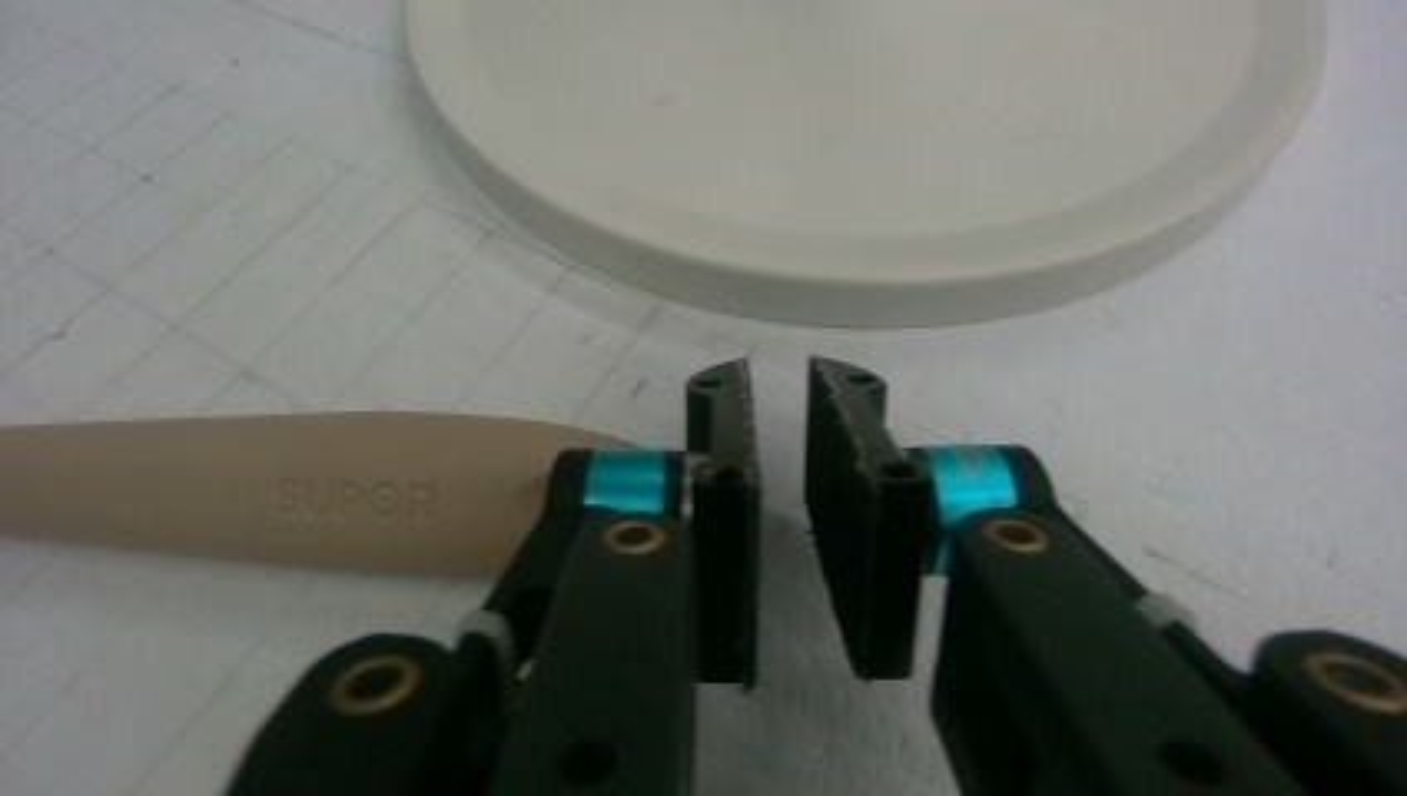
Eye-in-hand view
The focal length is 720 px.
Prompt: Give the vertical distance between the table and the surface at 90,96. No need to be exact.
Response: 0 mm

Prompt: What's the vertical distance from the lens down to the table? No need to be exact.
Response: 107 mm

